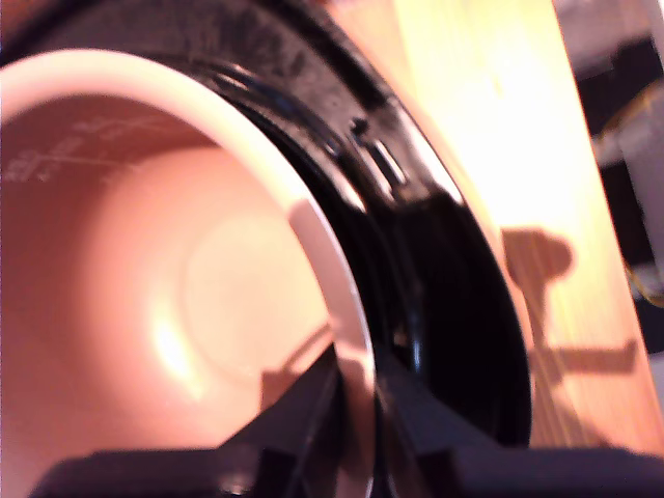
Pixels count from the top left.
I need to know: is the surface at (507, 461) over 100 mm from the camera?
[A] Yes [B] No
[B] No
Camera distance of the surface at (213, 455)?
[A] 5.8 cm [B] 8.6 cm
[A] 5.8 cm
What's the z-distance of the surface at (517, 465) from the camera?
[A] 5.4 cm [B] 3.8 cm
[A] 5.4 cm
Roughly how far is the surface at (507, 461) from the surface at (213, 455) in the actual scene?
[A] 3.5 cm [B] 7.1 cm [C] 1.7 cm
[A] 3.5 cm
